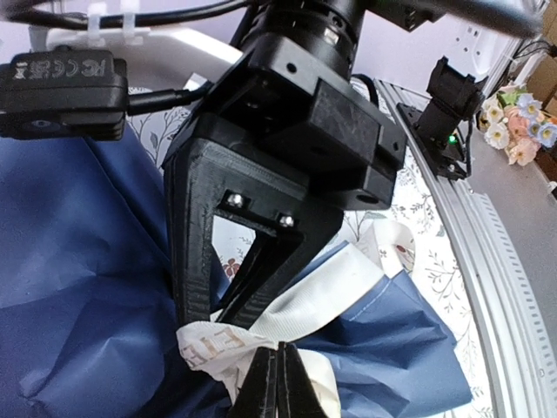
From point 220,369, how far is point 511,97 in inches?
32.98

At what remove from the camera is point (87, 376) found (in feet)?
0.298

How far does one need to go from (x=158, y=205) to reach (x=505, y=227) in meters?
0.458

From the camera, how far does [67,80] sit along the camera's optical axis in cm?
6.9

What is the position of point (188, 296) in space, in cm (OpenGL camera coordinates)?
(-3.0, -3.2, -9.6)

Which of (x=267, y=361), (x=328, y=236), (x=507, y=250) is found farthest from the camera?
(x=507, y=250)

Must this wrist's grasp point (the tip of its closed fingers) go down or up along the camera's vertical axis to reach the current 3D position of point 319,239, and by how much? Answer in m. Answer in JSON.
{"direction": "up", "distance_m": 0.039}

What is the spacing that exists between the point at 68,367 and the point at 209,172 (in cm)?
10.2

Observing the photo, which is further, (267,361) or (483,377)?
(483,377)

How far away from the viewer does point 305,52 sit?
0.244 feet

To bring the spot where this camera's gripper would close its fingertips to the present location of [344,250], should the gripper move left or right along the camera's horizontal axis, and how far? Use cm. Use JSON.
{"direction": "right", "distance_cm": 3.5}

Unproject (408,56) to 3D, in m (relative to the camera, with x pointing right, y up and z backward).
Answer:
(0.293, 0.328, -0.555)

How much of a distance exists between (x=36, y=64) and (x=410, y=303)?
8.17 inches

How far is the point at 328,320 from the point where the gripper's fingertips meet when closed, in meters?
0.042

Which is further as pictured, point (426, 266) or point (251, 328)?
point (426, 266)

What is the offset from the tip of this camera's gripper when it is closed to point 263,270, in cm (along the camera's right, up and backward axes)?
(-0.5, 2.6, -2.1)

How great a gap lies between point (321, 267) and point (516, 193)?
0.538m

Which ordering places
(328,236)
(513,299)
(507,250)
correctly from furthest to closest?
(507,250)
(513,299)
(328,236)

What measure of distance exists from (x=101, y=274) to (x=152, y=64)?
122mm

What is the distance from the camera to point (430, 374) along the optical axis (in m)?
0.134

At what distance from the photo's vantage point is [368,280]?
0.489 ft

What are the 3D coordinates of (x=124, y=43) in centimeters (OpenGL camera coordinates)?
(-5.0, 5.3, -8.0)

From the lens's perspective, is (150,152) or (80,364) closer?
(80,364)

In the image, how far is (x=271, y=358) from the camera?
3.21 inches

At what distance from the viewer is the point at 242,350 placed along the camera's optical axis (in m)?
0.093

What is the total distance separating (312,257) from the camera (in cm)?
11.3

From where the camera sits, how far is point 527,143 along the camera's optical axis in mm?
502
